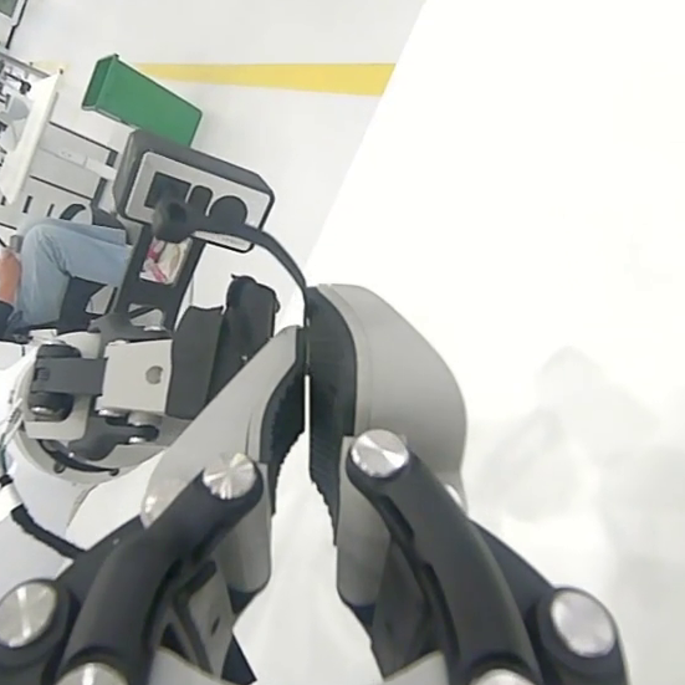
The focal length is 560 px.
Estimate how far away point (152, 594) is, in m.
0.070
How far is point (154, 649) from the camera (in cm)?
6.6
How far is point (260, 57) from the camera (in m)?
2.254
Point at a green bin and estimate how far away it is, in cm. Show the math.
Position in the image: (119, 91)
Endpoints: (91, 78), (200, 120)
Size in pixels = sqrt((200 - 91)^2 + (120 - 78)^2) = 117 px
Physical size ≈ 48.5 cm
Depth = focal length * physical size / size in pixels = 560 * 48.5 / 117 = 232.1 cm
